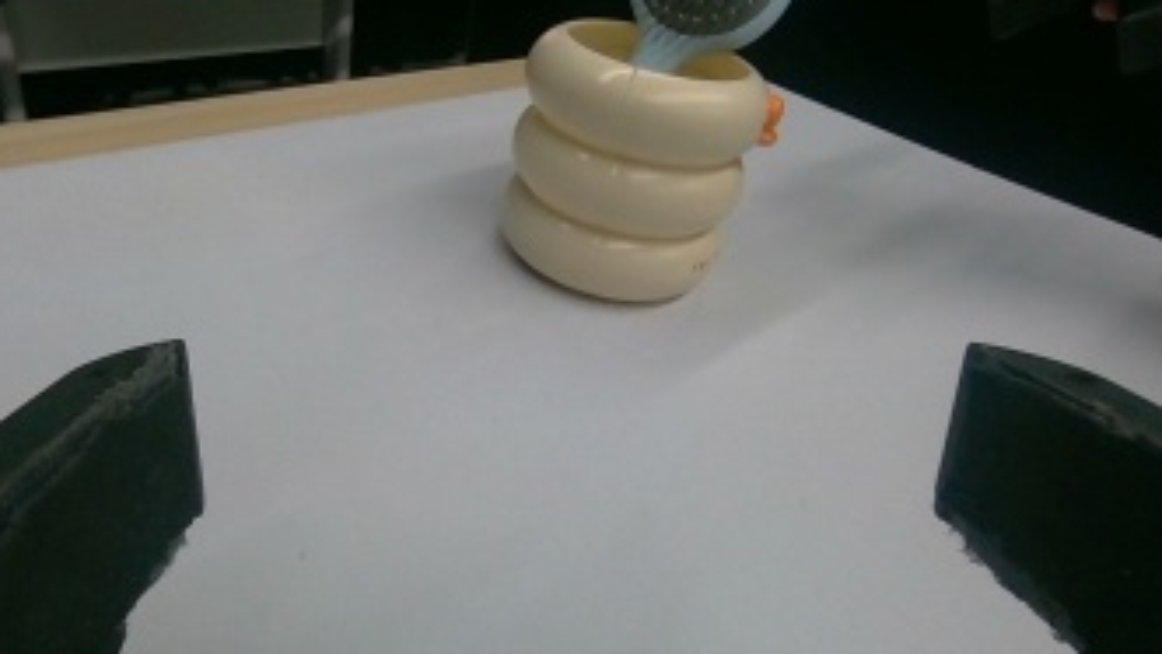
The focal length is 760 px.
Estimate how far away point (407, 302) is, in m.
0.314
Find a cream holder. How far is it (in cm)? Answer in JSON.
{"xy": [638, 134], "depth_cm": 28.7}
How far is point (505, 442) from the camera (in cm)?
25.8
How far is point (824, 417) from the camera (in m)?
0.300
